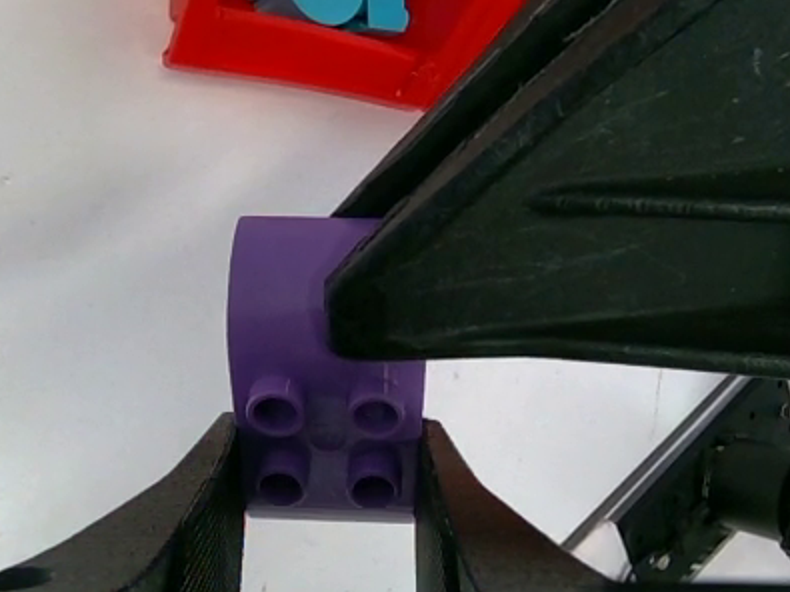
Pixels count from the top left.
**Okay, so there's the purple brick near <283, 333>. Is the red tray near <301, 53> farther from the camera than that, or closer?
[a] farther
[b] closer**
[a] farther

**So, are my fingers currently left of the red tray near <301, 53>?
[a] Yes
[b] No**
[b] No

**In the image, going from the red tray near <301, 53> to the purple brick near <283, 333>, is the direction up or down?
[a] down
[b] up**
[a] down

